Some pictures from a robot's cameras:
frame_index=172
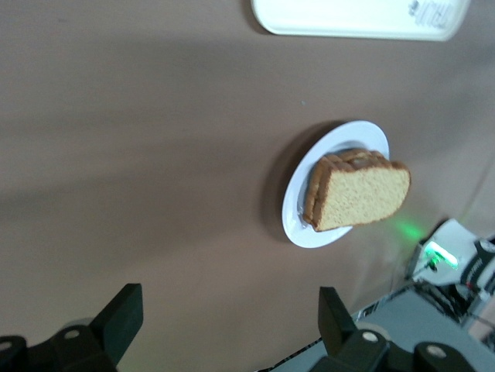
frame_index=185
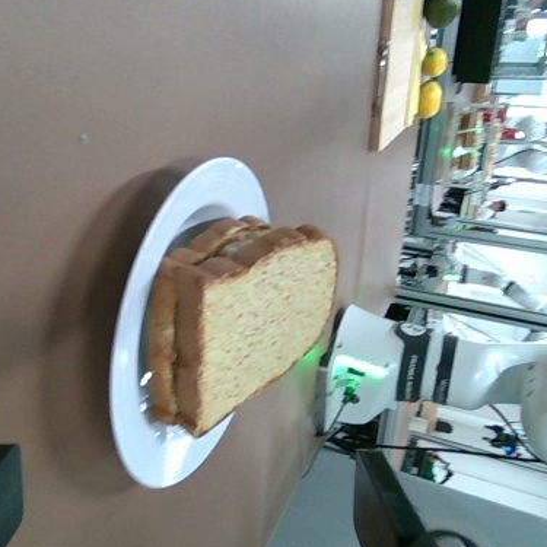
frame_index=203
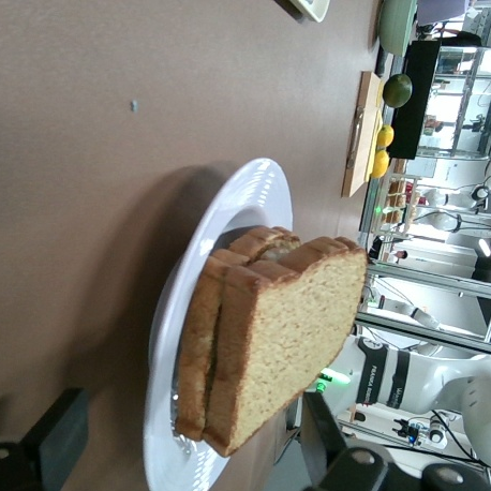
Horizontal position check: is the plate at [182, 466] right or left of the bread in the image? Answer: Left.
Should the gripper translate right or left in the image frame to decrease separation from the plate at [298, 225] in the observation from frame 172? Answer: Right.
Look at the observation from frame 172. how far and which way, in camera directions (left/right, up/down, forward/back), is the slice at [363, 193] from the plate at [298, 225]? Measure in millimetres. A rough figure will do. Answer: Right 89 millimetres; up 51 millimetres; back 32 millimetres.
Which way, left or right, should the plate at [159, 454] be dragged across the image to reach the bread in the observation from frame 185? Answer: Right.
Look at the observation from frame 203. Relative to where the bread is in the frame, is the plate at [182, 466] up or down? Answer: Down.
